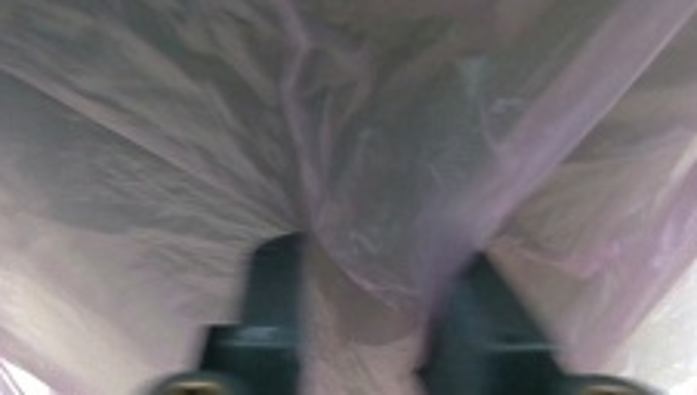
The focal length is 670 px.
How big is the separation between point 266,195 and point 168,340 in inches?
1.87

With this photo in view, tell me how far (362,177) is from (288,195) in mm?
11

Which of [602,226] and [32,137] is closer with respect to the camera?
[32,137]

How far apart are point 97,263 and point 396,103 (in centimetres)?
5.8

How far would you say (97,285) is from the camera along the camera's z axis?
115 mm

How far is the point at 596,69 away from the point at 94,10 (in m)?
0.063

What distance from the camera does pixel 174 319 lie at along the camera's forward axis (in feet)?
0.387

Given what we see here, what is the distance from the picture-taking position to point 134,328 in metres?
0.124

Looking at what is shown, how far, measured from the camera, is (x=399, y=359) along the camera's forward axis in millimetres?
114

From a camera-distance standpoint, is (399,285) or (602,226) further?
(602,226)

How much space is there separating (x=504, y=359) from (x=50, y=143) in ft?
0.214

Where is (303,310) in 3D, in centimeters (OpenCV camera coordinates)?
(-0.5, 1.4, 8.0)

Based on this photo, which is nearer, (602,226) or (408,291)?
(408,291)

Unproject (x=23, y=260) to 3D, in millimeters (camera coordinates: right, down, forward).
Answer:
(-57, 11, 114)

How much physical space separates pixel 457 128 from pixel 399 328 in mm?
35

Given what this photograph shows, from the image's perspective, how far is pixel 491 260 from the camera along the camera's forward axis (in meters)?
0.095

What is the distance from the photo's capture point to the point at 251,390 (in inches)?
2.80

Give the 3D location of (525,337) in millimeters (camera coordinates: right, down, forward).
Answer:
(20, 16, 75)

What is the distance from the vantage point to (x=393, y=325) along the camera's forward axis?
0.348ft

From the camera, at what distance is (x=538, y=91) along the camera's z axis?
0.289 ft

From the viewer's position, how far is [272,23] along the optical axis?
0.080 metres
